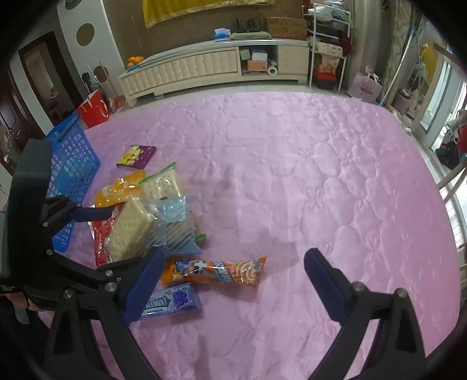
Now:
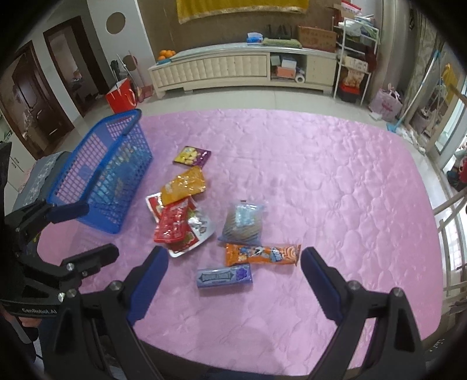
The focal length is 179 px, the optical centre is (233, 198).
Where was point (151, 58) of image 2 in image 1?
[121, 67]
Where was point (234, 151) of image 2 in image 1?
[182, 143]
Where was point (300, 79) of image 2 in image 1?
[272, 71]
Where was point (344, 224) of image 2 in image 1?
[332, 218]
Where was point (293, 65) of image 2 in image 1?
[264, 58]
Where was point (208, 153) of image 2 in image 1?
[152, 148]
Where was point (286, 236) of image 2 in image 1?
[246, 245]
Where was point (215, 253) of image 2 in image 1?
hidden
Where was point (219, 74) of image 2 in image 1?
[188, 75]
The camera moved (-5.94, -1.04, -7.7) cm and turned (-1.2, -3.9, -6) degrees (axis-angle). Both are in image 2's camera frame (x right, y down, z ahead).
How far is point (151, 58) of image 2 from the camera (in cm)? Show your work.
Match in image 1: (121, 67)
Lens distortion: too large to triangulate
Depth by eye: about 138.1 cm
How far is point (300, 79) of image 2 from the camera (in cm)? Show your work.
Match in image 1: (272, 71)
Lens distortion: too large to triangulate
Depth by eye: about 121.5 cm
